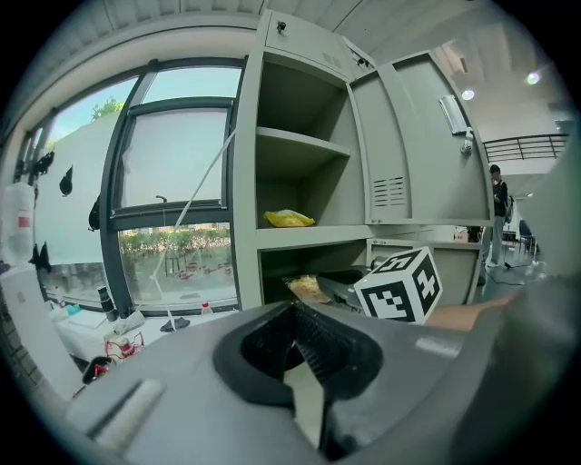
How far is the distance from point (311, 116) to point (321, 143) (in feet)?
0.97

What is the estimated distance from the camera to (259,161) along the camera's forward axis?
37.7 cm

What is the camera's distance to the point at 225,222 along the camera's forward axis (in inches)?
33.62

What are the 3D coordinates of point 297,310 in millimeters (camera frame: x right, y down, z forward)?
(4, 59, 98)

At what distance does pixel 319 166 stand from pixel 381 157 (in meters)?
0.23

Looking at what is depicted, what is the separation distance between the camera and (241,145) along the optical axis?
0.17 metres

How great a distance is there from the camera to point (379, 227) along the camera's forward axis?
0.28m

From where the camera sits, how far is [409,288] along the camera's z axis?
3.87 inches

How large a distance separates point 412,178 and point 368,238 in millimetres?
156

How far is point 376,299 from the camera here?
0.13m

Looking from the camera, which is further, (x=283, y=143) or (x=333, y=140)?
(x=333, y=140)

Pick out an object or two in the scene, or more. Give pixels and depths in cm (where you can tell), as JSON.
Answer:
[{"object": "packet", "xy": [304, 285], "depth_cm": 27.9}, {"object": "window", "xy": [172, 173]}]

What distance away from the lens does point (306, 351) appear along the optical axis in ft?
0.27

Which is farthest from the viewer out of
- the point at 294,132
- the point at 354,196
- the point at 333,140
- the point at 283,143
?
the point at 294,132

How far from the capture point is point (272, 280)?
1.913 ft

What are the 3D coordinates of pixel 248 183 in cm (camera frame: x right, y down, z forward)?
(-6.2, -7.2, 18.3)

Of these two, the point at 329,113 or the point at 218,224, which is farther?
the point at 218,224

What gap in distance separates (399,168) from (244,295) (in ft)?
1.23
